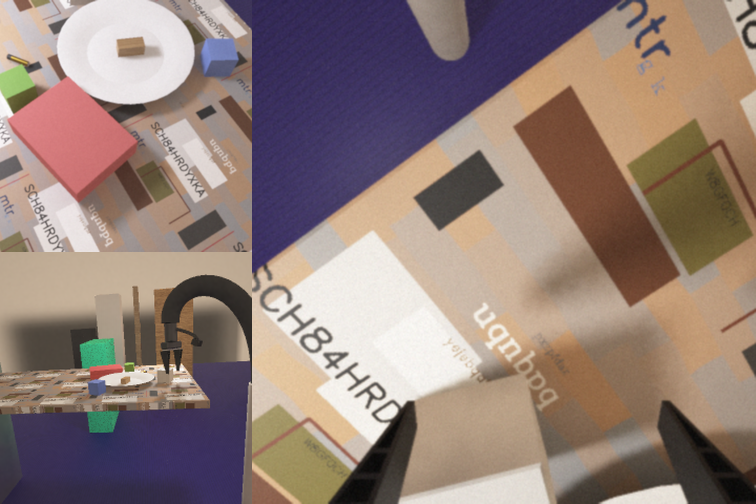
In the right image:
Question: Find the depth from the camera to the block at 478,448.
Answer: about 14.9 cm

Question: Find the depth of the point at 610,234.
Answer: about 17.2 cm

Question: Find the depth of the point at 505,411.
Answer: about 16.5 cm

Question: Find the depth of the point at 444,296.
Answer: about 17.6 cm

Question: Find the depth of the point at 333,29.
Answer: about 84.6 cm

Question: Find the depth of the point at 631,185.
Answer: about 16.6 cm

